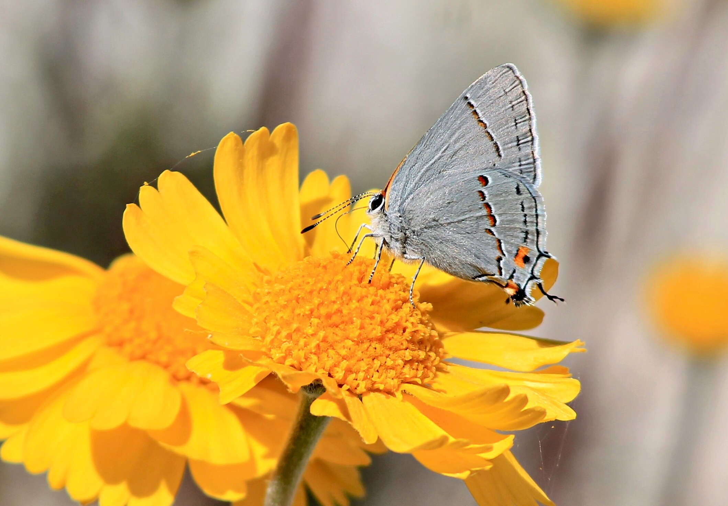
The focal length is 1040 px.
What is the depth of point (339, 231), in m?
0.091
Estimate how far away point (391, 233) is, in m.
0.088
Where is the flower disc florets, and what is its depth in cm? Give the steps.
Pixel: (346, 325)
Edge pixels: (253, 294), (443, 357)
Span in the image = sqrt((443 - 253)^2 + (357 - 294)^2) = 200 px
Physical span: about 1.5 cm
Depth = focal length * physical span / span in the image = 1040 * 1.5 / 200 = 7.8 cm
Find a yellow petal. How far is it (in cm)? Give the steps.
Pixel: (261, 192)
Edge pixels: (253, 133), (274, 270)
Span in the image = sqrt((274 - 253)^2 + (270 - 133)^2) = 139 px
Physical span: about 1.1 cm
Depth = focal length * physical span / span in the image = 1040 * 1.1 / 139 = 8.2 cm
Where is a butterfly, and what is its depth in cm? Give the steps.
Pixel: (467, 194)
Edge pixels: (413, 303), (517, 70)
Span in the image = sqrt((517 - 413)^2 + (303 - 70)^2) = 255 px
Physical span: about 2.1 cm
Depth = focal length * physical span / span in the image = 1040 * 2.1 / 255 = 8.6 cm
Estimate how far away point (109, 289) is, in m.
0.083
